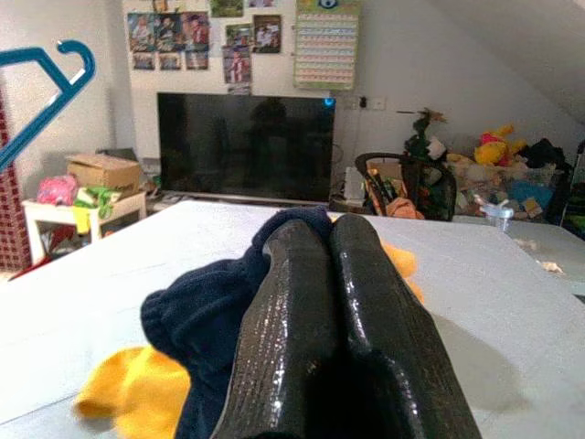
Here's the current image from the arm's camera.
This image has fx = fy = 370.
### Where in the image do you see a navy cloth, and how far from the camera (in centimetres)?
(216, 320), 11.6 centimeters

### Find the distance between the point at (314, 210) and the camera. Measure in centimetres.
10.7 centimeters

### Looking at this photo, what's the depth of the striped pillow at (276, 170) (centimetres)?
not in the image

